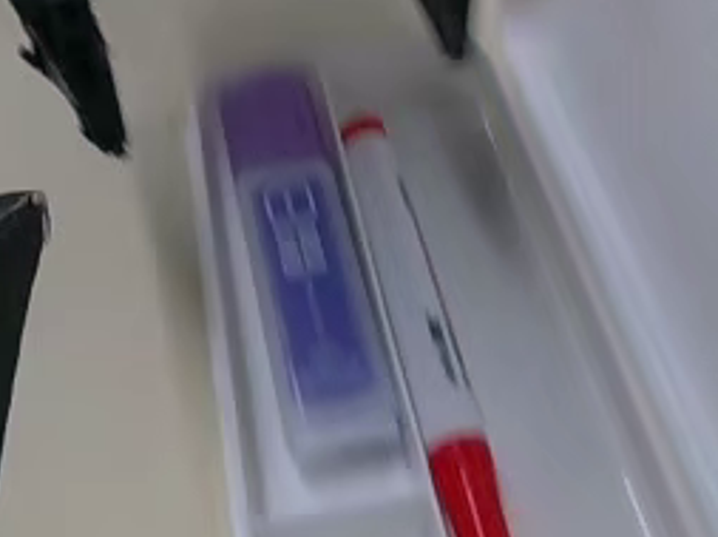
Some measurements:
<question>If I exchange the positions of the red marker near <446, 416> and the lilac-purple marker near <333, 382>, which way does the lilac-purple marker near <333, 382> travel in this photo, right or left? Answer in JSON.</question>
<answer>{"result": "right"}</answer>
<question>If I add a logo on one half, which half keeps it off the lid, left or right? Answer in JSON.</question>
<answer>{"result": "left"}</answer>
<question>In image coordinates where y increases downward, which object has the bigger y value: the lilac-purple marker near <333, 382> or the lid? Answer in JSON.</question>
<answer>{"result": "the lilac-purple marker"}</answer>
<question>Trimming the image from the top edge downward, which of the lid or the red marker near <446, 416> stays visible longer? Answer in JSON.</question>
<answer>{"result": "the red marker"}</answer>
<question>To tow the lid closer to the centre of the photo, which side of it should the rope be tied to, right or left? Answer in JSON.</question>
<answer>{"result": "left"}</answer>
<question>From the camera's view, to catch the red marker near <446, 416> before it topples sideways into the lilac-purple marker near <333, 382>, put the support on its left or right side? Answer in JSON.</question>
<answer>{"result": "left"}</answer>
